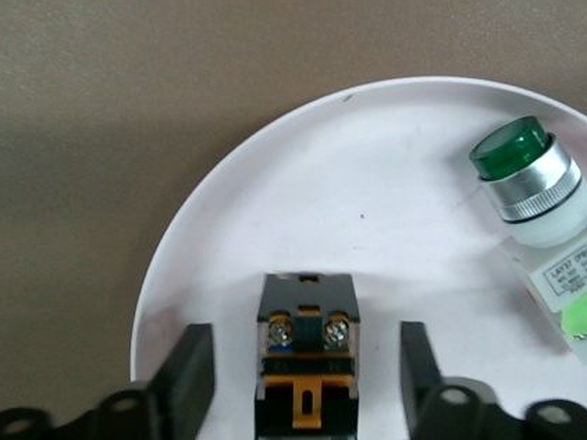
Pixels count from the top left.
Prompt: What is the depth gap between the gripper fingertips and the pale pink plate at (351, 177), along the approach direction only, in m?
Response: 0.016

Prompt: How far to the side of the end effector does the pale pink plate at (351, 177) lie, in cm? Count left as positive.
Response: -1.4

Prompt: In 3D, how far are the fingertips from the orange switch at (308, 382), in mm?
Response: 15

